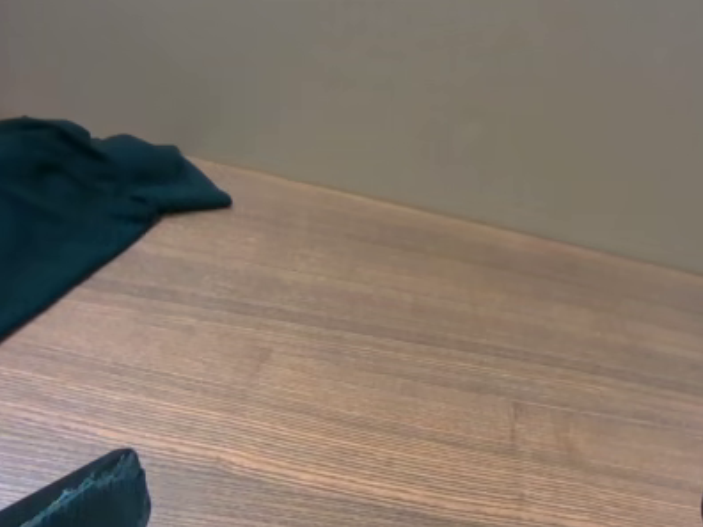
Q1. The black garment at <6, 203> on the left side of the tool?
(A) Yes
(B) No
A1. A

Q2. what's the forward distance to the black garment at <6, 203> from the fingertips along the tool axis
(A) 31.5 cm
(B) 53.9 cm
A2. A

